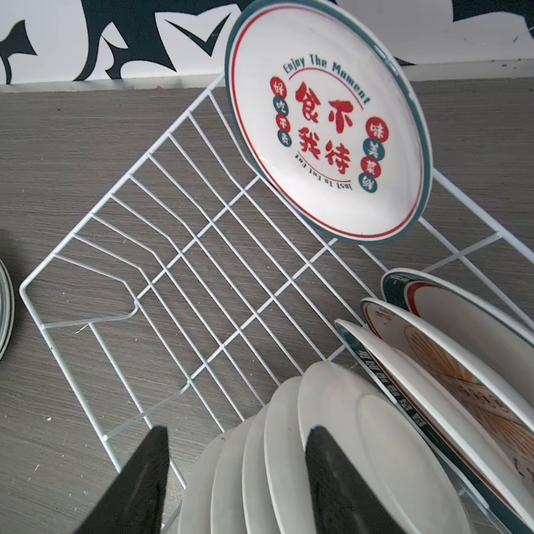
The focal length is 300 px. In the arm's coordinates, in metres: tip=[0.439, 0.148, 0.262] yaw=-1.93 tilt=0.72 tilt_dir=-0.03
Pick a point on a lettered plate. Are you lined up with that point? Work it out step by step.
Lettered plate: at (325, 124)
Going straight down, the gripper lands at: (304, 369)
Error right in the picture ~ 0.033 m
Error up in the picture ~ 0.180 m
Picture right, in the arm's axes = (cos(yaw), sin(yaw)) = (cos(-1.93), sin(-1.93)) = (-0.352, -0.936)
Picture up, in the arm's axes = (-sin(yaw), cos(yaw)) = (0.936, -0.352)
Move = error right * picture right + error up * picture up = 0.033 * (-0.352, -0.936) + 0.180 * (0.936, -0.352) = (0.157, -0.094) m
Goal = tip + move = (0.439, 0.148) + (0.157, -0.094) = (0.596, 0.054) m
Distance to move = sqrt(0.157**2 + (-0.094)**2) = 0.183 m
Lined up (within 0.02 m)? 0.183 >= 0.02, so no
